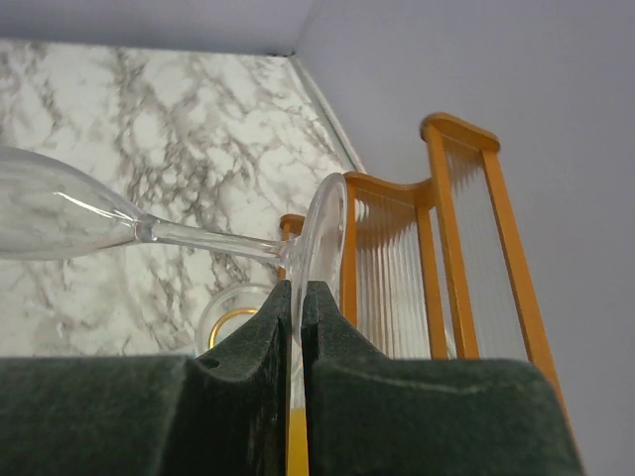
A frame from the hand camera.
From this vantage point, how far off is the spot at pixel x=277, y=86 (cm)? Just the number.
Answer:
82.5
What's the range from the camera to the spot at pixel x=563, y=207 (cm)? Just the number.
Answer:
51.1
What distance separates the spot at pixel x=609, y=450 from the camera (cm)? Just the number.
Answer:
52.0
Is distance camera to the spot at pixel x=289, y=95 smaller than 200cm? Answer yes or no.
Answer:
yes
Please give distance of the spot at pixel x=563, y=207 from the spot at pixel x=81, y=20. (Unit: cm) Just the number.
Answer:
82.8
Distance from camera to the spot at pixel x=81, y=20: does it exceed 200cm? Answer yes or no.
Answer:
no
